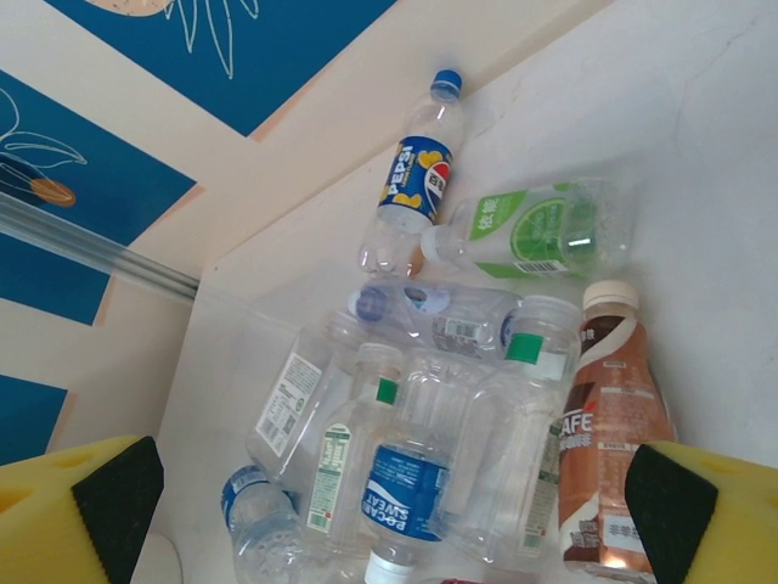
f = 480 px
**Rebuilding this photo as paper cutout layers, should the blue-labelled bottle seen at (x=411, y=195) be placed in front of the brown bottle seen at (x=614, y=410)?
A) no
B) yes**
A

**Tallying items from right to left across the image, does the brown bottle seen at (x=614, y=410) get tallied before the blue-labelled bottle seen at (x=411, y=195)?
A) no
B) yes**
B

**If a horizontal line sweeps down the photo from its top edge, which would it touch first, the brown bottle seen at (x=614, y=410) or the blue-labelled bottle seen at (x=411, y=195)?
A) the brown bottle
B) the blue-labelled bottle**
B

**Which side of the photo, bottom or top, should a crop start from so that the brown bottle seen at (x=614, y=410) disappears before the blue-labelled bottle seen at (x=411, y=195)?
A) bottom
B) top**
A

